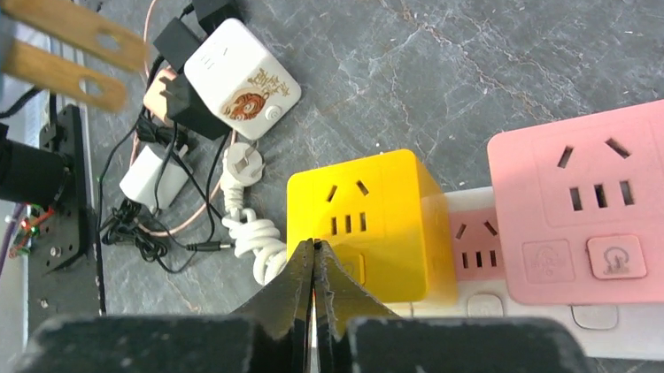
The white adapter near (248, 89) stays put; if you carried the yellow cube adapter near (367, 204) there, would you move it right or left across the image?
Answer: left
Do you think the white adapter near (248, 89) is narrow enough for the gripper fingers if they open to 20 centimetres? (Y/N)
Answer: Y
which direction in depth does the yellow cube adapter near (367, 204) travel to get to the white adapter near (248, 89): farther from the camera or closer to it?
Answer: farther
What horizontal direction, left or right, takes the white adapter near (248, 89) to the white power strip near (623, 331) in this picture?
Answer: right
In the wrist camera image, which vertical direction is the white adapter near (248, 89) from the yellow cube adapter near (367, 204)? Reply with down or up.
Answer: up
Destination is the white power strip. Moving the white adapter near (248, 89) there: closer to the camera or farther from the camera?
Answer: closer
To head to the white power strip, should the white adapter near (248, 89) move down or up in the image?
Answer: down
